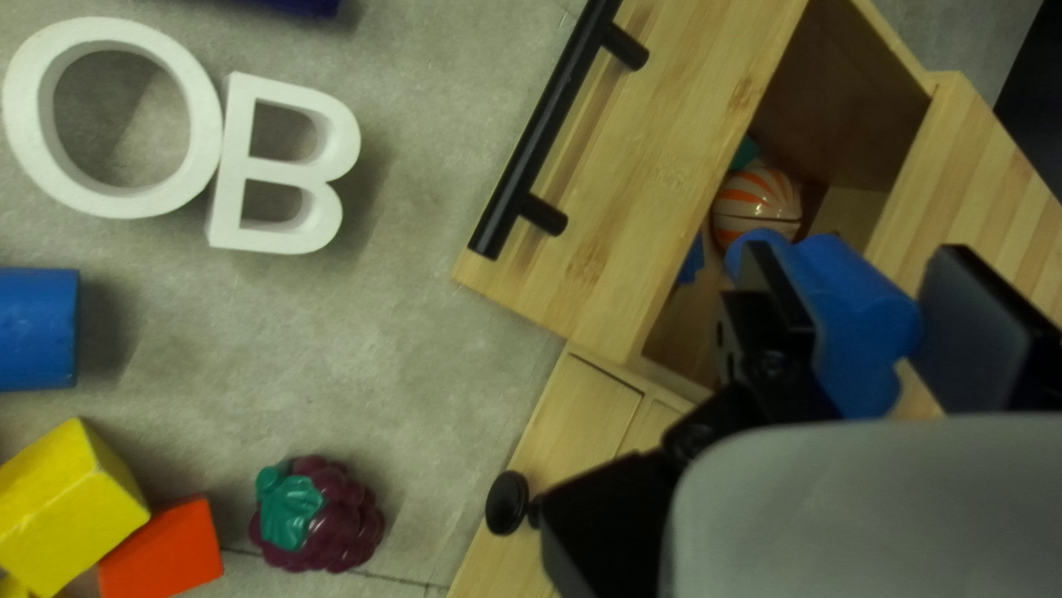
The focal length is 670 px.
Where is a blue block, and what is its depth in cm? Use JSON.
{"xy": [23, 296], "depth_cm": 22.6}
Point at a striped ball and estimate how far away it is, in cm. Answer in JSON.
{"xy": [758, 202], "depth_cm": 36.5}
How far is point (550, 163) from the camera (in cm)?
28.8
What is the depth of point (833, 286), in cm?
16.3
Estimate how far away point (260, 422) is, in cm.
30.3
